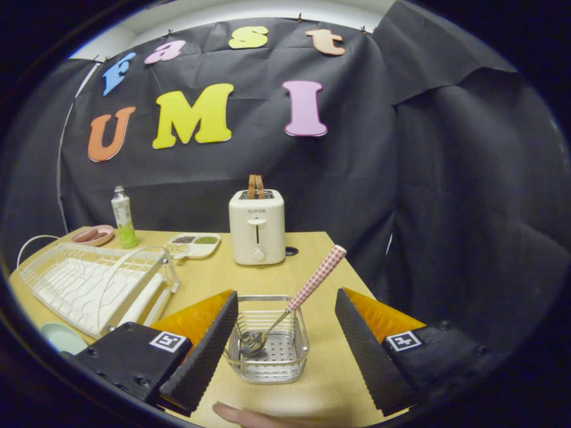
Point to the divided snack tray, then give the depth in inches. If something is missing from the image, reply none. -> (193,244), 20.8 in
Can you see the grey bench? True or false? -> false
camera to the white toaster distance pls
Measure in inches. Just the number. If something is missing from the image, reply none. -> 15.8
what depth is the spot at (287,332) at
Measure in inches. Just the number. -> 8.8
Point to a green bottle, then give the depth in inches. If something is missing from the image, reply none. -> (123,218), 17.7 in
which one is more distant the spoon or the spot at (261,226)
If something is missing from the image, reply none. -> spot at (261,226)
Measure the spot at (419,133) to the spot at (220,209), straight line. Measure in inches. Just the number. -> 33.6
